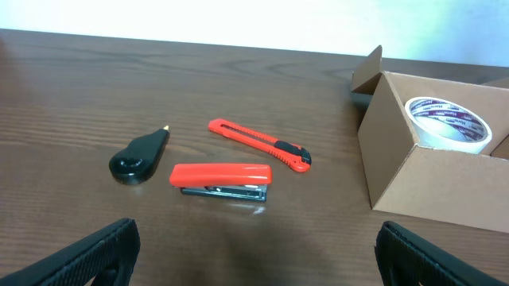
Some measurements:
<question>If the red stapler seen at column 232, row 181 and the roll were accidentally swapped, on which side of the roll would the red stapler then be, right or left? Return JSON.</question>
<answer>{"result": "right"}</answer>
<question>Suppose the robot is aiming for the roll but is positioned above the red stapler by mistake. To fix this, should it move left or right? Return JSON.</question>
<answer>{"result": "right"}</answer>
